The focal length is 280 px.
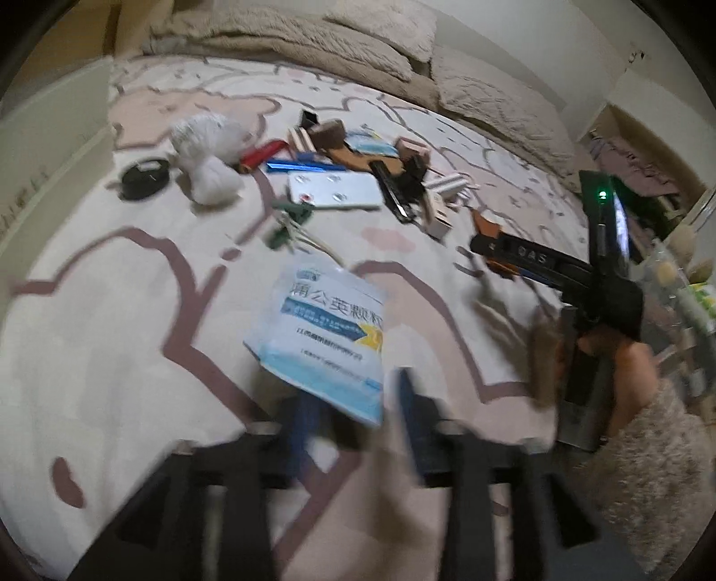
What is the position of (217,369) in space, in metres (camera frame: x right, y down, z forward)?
(-0.069, 0.031, 0.123)

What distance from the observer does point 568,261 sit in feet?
0.47

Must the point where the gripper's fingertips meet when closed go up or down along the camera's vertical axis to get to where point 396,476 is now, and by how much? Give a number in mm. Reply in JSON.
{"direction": "down", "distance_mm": 53}

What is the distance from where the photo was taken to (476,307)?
21.3 centimetres

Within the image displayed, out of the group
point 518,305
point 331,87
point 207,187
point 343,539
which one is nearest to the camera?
point 343,539

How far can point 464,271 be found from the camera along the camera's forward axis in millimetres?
236

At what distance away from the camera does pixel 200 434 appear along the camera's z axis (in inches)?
4.04

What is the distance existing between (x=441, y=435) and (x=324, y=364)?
0.05 meters

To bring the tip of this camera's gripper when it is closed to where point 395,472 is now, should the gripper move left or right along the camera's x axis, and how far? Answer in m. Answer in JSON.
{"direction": "right", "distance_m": 0.021}

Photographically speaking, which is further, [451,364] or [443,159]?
[443,159]

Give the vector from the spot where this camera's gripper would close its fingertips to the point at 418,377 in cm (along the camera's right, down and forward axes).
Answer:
(3.8, 0.8, 2.8)

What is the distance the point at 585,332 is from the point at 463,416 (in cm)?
11.4

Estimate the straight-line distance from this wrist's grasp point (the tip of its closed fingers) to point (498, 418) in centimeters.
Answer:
11.3

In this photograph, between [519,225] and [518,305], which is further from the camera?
[519,225]

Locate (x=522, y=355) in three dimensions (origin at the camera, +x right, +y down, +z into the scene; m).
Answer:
(0.145, 0.042, 0.203)

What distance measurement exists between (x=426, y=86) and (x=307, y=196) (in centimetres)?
75.5

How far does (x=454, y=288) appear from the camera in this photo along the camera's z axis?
0.22m

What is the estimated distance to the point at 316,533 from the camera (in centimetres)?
9.4

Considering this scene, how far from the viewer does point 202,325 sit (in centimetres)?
13.3

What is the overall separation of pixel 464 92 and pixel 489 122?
0.426 feet

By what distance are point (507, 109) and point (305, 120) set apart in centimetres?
80.3

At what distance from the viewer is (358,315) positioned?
4.77 inches

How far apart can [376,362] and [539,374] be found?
0.593ft

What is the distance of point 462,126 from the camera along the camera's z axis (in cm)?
62.9

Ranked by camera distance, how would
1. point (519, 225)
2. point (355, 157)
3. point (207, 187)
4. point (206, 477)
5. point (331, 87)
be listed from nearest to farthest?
point (206, 477) < point (207, 187) < point (355, 157) < point (519, 225) < point (331, 87)

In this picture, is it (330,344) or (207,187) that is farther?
(207,187)

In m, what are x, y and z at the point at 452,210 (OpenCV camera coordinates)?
(0.117, -0.116, 0.302)
